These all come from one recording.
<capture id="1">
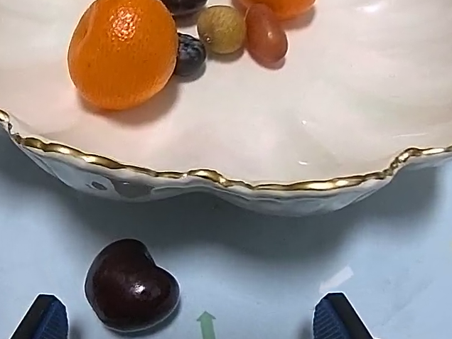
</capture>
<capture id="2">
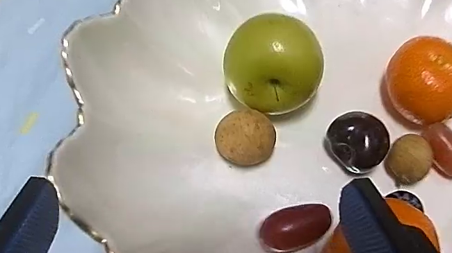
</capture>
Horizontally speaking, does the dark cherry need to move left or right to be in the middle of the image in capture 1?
right
